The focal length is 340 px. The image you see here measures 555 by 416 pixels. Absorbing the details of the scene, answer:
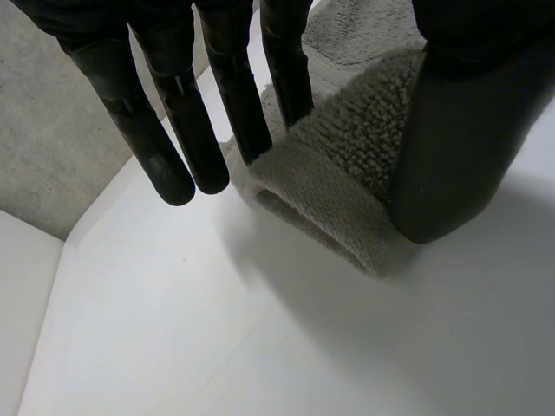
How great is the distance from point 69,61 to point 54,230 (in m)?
0.291

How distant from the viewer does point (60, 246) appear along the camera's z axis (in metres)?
0.573

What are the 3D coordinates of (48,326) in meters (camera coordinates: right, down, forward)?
(-0.262, 0.131, 0.383)

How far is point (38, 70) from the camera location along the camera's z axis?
1.671 ft

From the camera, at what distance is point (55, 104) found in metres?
0.534

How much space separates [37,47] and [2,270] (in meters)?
0.326

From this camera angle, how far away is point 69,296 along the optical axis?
1.245ft

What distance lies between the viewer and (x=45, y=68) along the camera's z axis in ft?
1.678

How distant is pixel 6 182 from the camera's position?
54.7 centimetres

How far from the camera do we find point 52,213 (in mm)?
592

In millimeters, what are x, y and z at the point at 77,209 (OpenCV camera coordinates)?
(-360, -3, 606)

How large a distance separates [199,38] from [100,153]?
26.3cm

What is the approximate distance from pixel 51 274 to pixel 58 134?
0.744ft

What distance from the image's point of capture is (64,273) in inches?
18.06

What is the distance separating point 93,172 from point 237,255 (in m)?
0.511

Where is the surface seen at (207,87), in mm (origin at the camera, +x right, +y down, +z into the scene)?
(-102, -180, 492)

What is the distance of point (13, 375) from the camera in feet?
1.080

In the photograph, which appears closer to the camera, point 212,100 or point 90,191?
point 212,100

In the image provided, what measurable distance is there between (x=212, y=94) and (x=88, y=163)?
0.956ft
